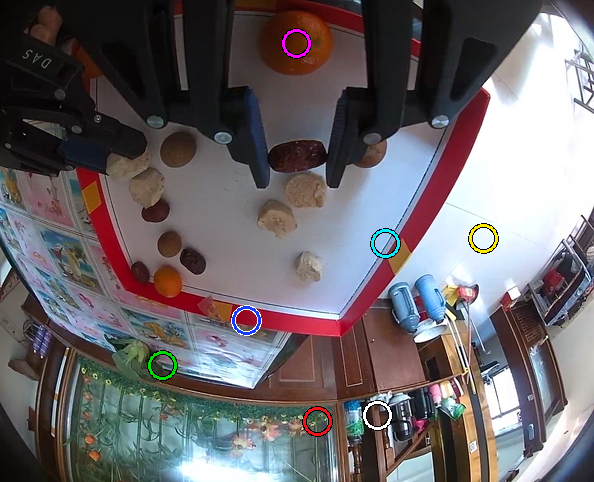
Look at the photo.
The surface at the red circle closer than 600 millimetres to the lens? no
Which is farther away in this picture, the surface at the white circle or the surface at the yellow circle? Given the surface at the white circle and the surface at the yellow circle, the farther one from the lens is the surface at the yellow circle.
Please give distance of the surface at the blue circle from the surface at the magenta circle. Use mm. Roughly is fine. The real-world distance between the surface at the blue circle and the surface at the magenta circle is approximately 235 millimetres.
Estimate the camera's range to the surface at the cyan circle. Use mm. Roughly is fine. From where the picture was taken, the surface at the cyan circle is about 180 millimetres away.
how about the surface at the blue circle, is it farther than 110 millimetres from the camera yes
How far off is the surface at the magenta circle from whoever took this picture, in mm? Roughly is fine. The distance between the lens and the surface at the magenta circle is 69 millimetres.
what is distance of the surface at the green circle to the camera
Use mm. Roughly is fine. Seen from the camera, the surface at the green circle lies at a depth of 482 millimetres.
